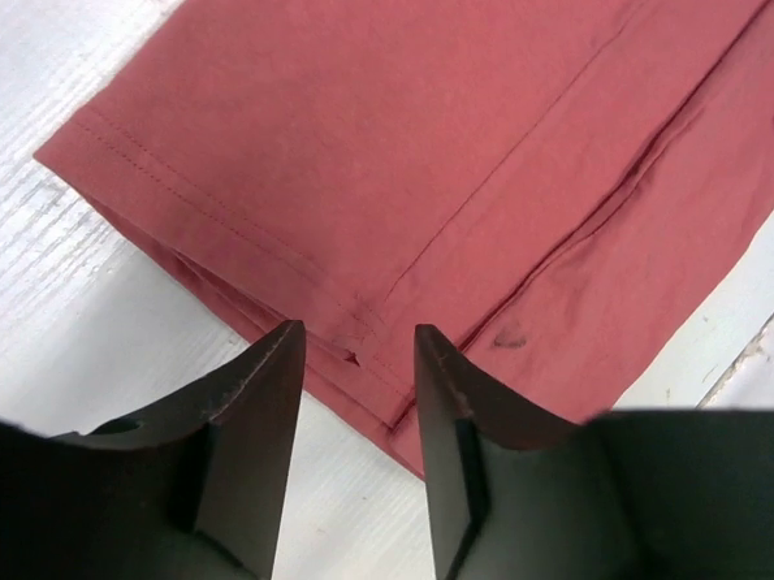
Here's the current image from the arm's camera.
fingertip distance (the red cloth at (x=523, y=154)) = 0.13 meters
